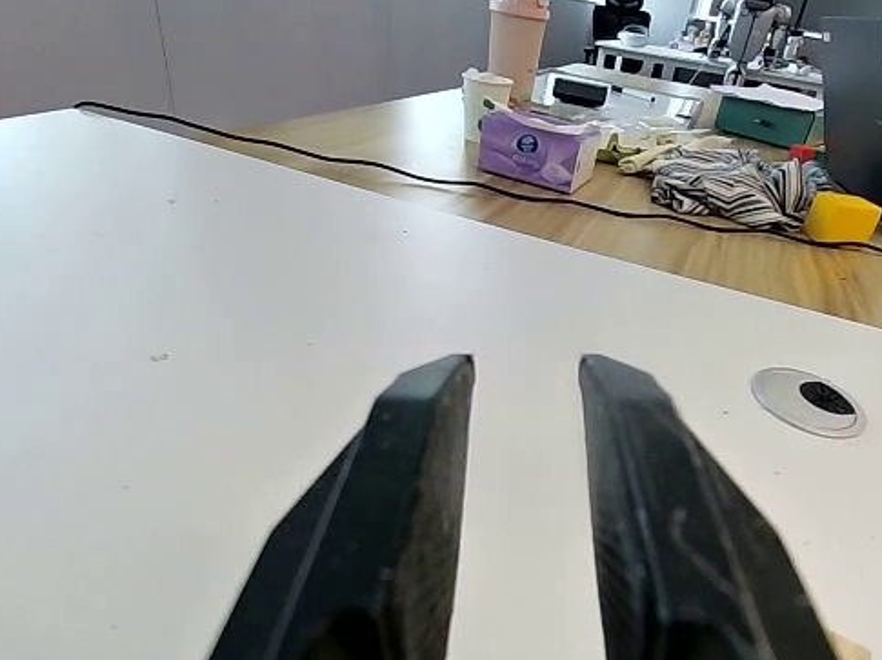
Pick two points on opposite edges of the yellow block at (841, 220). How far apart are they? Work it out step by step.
Physical size: about 4.8 cm
Edges: (838, 241), (847, 194)
Size in the image = sqrt((847 - 838)^2 + (241 - 194)^2) = 48 px
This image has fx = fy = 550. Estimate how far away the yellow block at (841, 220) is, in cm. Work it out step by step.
Distance = focal length * physical size / size in the image = 550 * 4.8 / 48 = 55.0 cm
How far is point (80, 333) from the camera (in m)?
0.269
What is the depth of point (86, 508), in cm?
19.0
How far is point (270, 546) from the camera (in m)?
0.061
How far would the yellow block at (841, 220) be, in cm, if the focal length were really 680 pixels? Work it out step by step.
Distance = focal length * physical size / size in the image = 680 * 4.8 / 48 = 68.0 cm
